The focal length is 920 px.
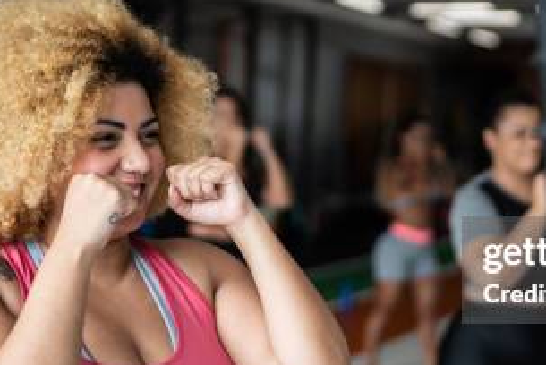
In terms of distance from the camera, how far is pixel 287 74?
10.7 metres

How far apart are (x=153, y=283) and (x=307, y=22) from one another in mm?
10037

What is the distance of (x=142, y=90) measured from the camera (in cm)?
150

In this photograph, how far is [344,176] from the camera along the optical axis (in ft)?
40.6

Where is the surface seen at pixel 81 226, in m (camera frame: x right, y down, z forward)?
(-0.23, 0.05, 1.15)

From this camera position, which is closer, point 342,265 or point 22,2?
point 22,2

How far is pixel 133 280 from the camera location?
1.45m

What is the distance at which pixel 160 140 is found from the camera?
1.57 metres

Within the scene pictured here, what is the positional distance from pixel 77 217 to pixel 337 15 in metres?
11.2

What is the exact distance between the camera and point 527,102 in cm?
331

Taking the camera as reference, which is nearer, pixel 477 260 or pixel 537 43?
pixel 537 43

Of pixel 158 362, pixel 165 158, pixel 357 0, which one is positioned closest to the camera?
pixel 158 362

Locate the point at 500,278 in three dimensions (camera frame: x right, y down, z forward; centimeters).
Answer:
(15, 6, 60)

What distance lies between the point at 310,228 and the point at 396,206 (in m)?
4.83

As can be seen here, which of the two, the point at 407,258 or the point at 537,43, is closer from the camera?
the point at 537,43

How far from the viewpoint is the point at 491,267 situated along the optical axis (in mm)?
603

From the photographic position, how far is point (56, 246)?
3.80ft

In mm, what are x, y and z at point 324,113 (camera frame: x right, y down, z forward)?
(682, -905, 12060)

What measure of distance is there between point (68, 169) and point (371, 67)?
12027 millimetres

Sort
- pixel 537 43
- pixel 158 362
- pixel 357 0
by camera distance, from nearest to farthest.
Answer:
pixel 537 43
pixel 158 362
pixel 357 0

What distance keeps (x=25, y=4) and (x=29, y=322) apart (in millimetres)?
605

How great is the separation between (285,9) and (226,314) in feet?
31.9

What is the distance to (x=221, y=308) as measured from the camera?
1.45 m
